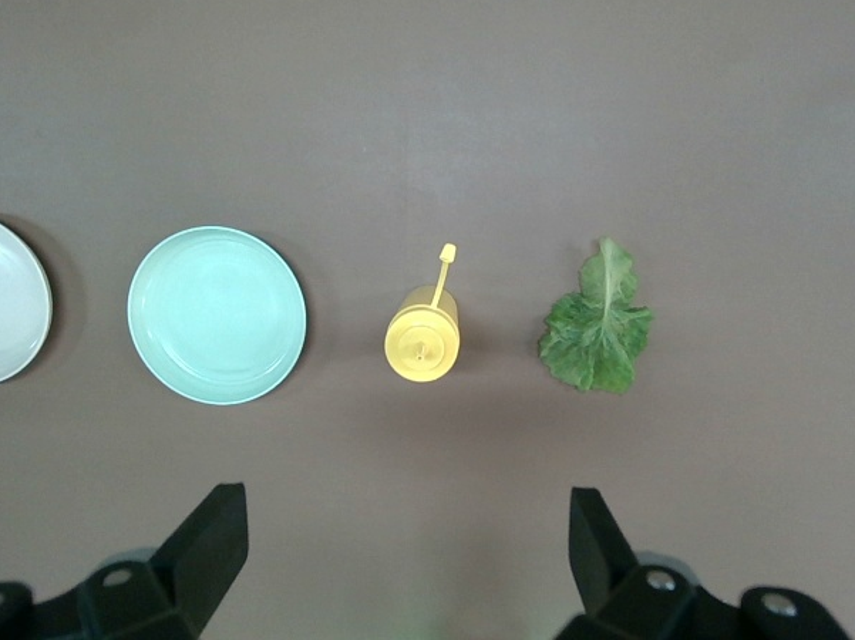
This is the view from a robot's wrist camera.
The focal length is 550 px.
how far r the fingers from the yellow squeeze bottle
28.6 cm.
